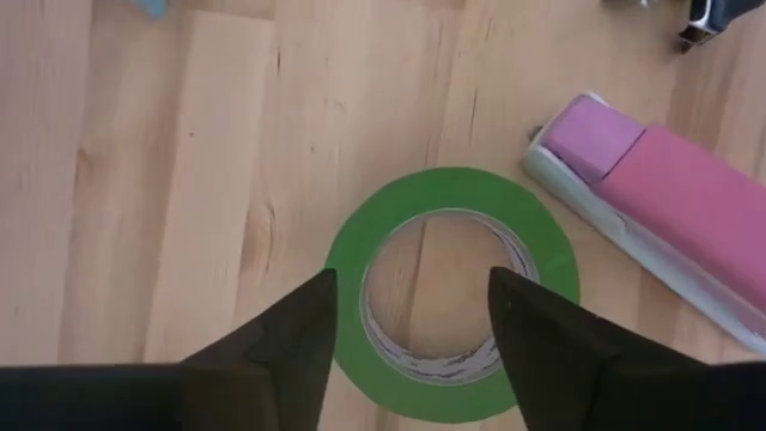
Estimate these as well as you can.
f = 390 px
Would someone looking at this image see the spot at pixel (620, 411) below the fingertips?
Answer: yes
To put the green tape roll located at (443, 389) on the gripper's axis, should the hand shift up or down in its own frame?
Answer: down
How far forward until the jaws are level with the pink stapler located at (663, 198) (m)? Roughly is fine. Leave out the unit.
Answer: 0.04
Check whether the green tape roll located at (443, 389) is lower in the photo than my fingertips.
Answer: yes
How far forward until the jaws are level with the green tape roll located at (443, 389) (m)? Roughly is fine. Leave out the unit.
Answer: 0.04
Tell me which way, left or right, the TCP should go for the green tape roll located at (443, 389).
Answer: right
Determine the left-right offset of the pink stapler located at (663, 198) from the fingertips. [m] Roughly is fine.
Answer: 0.09 to the right
